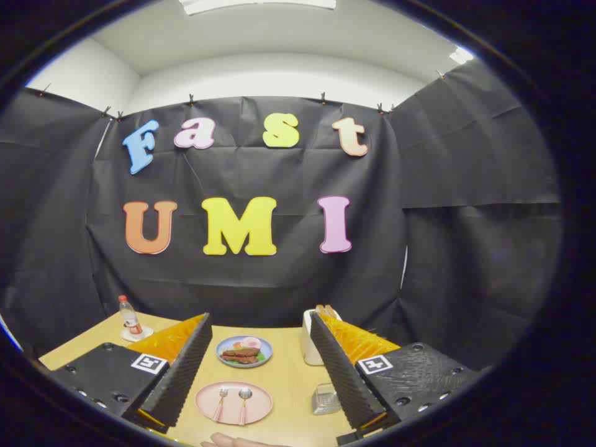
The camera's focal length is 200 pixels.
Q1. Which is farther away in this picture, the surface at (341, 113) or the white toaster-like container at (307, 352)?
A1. The surface at (341, 113) is the more distant one.

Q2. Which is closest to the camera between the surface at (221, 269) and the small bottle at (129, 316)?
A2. It looks like the small bottle at (129, 316) is nearer.

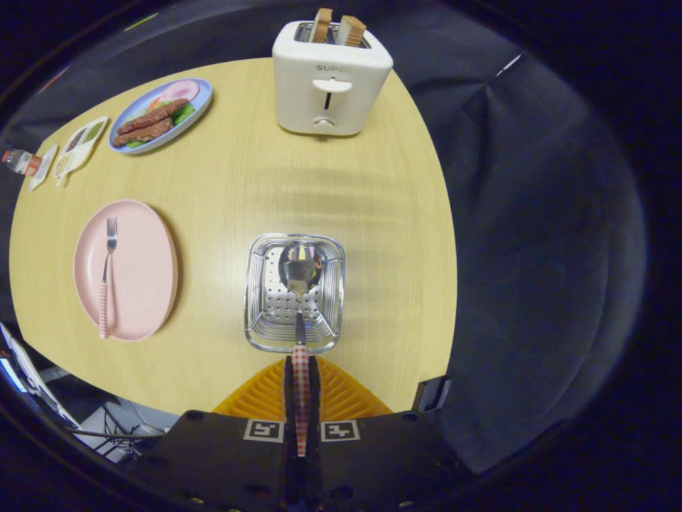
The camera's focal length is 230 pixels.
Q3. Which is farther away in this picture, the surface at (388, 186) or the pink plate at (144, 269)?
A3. The surface at (388, 186) is the more distant one.

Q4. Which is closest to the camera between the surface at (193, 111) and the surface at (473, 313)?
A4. It looks like the surface at (193, 111) is nearer.

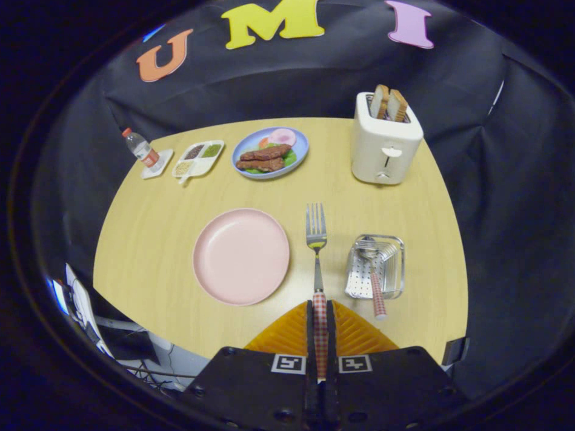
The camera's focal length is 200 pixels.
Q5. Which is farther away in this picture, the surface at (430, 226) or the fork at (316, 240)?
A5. The surface at (430, 226) is the more distant one.

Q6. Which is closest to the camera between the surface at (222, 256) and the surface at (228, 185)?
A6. It looks like the surface at (222, 256) is nearer.

